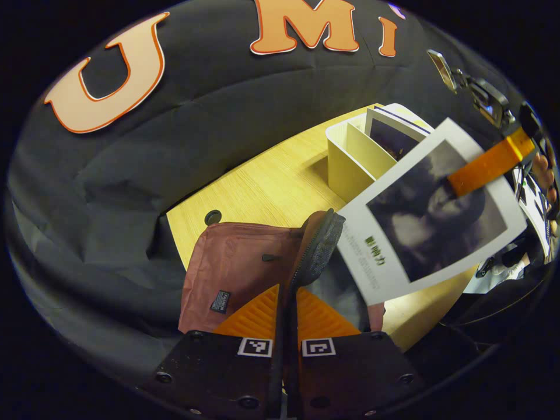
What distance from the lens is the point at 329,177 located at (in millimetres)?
493

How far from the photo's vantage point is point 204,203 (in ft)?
1.859

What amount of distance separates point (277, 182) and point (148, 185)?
388 mm

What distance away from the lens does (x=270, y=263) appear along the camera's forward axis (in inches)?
13.45

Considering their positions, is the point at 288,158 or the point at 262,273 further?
the point at 288,158

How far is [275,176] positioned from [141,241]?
47.4 centimetres

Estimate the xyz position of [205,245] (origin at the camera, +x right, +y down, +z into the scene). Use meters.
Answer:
(-0.155, 0.083, 0.361)

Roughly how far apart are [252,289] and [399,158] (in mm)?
446

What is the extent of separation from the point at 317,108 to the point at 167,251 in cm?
74.1

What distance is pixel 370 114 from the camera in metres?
0.340

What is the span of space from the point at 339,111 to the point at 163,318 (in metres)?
1.037

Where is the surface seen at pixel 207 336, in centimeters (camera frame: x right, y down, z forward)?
(-3.4, 6.6, 6.3)

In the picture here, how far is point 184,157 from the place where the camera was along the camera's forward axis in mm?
441

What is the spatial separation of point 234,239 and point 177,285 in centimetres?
28.1

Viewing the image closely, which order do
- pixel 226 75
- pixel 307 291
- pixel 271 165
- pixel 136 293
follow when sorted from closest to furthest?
pixel 307 291 < pixel 226 75 < pixel 136 293 < pixel 271 165

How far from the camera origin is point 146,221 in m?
0.470

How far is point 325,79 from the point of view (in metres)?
0.442

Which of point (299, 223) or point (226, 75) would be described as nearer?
point (226, 75)

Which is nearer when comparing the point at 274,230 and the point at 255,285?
the point at 255,285

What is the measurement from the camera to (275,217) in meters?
0.501

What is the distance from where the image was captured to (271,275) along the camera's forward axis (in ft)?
1.085

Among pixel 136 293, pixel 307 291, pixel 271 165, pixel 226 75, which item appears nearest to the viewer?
pixel 307 291

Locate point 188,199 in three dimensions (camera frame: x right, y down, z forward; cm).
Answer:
(-31.4, -4.3, 58.7)
